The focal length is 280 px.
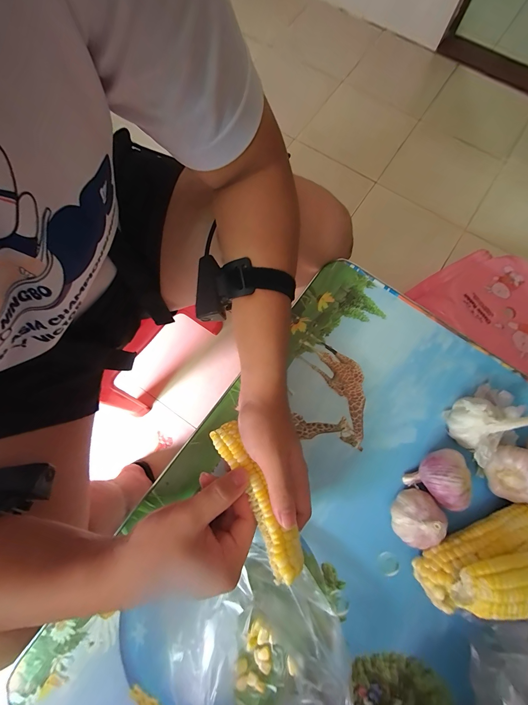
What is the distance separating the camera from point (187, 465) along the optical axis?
31.3cm

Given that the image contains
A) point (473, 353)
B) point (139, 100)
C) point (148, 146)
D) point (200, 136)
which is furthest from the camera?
point (148, 146)

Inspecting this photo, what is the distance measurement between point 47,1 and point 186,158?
128mm

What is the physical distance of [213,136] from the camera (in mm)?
223

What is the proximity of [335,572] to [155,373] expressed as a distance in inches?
27.36

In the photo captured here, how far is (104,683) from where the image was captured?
0.27m

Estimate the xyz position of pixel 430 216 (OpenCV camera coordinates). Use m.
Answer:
(0.571, -0.465, 0.971)

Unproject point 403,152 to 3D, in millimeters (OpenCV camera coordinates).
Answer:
(544, -779, 1104)

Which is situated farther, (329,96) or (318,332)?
(329,96)

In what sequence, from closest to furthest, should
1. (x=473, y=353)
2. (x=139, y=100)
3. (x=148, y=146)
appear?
(x=139, y=100), (x=473, y=353), (x=148, y=146)

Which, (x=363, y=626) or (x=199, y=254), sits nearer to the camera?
(x=363, y=626)

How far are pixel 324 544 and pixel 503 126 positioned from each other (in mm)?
1523

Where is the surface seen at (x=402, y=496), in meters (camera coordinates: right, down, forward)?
(0.142, 0.147, 0.290)

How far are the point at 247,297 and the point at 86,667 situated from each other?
0.39 meters

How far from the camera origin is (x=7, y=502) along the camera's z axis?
25.1 centimetres

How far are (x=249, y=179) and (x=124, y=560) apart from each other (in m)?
0.33

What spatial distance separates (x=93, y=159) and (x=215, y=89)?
98mm

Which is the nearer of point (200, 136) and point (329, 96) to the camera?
point (200, 136)

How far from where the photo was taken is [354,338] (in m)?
0.35

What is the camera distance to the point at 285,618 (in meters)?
0.27

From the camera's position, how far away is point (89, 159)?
7.63 inches

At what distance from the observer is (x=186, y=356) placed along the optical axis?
2.814 feet

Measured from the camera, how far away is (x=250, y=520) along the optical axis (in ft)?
0.77
